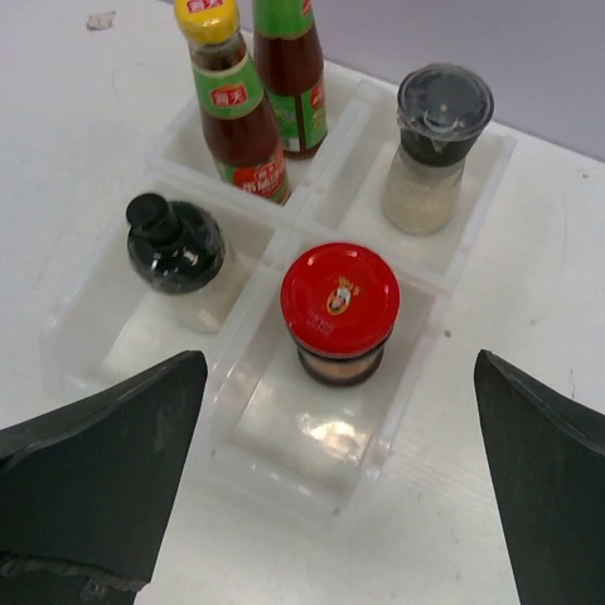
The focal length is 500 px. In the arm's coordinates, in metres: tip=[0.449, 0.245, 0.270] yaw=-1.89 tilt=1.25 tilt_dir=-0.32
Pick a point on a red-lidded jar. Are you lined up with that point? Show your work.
Red-lidded jar: pixel (340, 306)
Where the gripper would land if it went straight down: (346, 445)
Gap right in the image ≈ -0.003 m
Gap up in the image ≈ 0.061 m
Image right, in the arm's axes = (cos(yaw), sin(yaw)) = (cos(-1.89), sin(-1.89)) = (-0.314, -0.949)
Image up, in the arm's axes = (-sin(yaw), cos(yaw)) = (0.949, -0.314)
Move = gap right × image right + gap up × image up = -0.003 × (-0.314, -0.949) + 0.061 × (0.949, -0.314) = (0.059, -0.016) m
Goal = tip + move = (0.449, 0.245) + (0.059, -0.016) = (0.508, 0.229) m
Distance to move = √(0.059² + (-0.016)²) = 0.061 m
Lined up (within 0.02 m)? 0.061 ≥ 0.02, so no
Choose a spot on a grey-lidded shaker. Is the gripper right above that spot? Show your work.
Grey-lidded shaker: pixel (434, 144)
Where the gripper would land if it went straight down: (346, 445)
Gap right in the image ≈ 0.054 m
Gap up in the image ≈ 0.176 m
Image right, in the arm's axes = (cos(yaw), sin(yaw)) = (cos(-1.89), sin(-1.89)) = (-0.314, -0.949)
Image up, in the arm's axes = (-sin(yaw), cos(yaw)) = (0.949, -0.314)
Move = gap right × image right + gap up × image up = 0.054 × (-0.314, -0.949) + 0.176 × (0.949, -0.314) = (0.150, -0.107) m
Goal = tip + move = (0.449, 0.245) + (0.150, -0.107) = (0.599, 0.138) m
Distance to move = √(0.150² + (-0.107)²) = 0.184 m
Lined up (within 0.02 m)? 0.184 ≥ 0.02, so no
